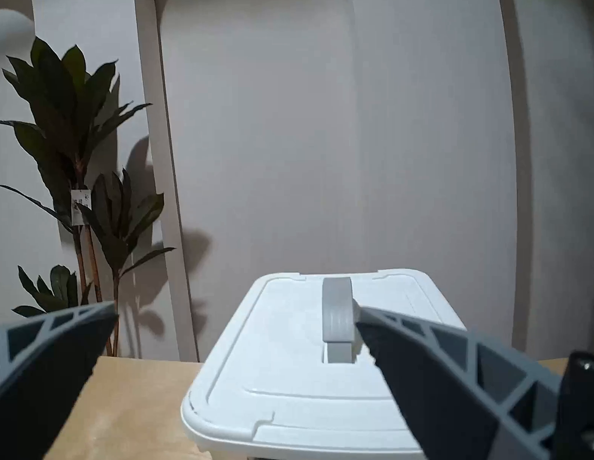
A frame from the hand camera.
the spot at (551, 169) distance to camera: 143 cm.
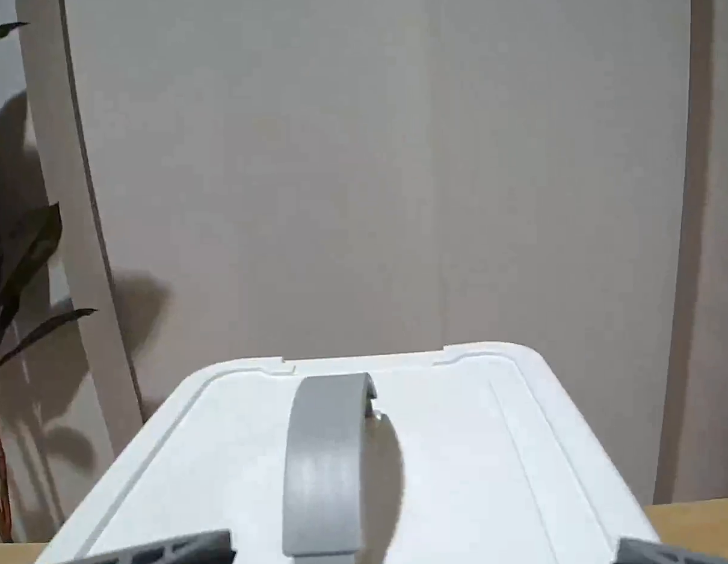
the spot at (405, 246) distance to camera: 138 cm.
